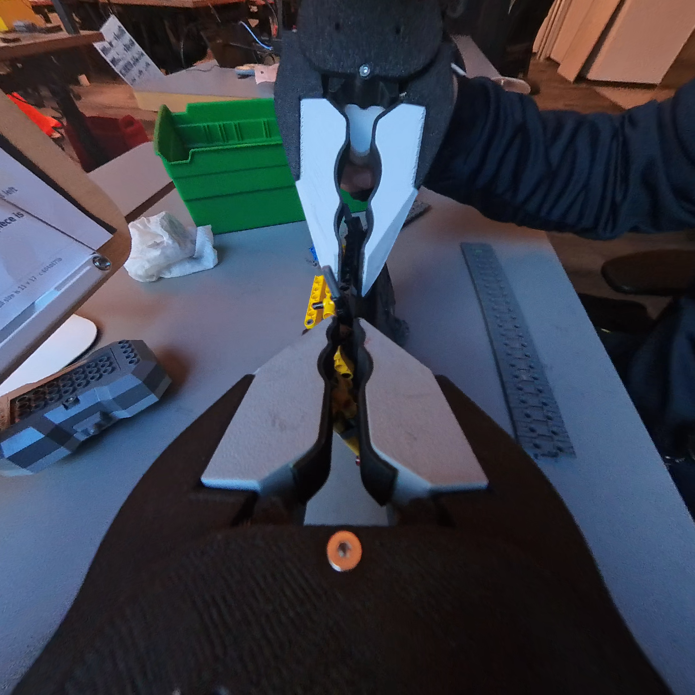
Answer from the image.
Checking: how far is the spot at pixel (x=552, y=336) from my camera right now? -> approx. 28.8 cm
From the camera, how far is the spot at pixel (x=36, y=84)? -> approx. 132.1 cm
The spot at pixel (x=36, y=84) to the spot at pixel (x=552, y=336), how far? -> approx. 225.1 cm
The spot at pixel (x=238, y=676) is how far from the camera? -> approx. 3.8 cm
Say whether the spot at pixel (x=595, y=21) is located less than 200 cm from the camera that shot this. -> no
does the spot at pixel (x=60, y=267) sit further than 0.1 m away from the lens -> yes
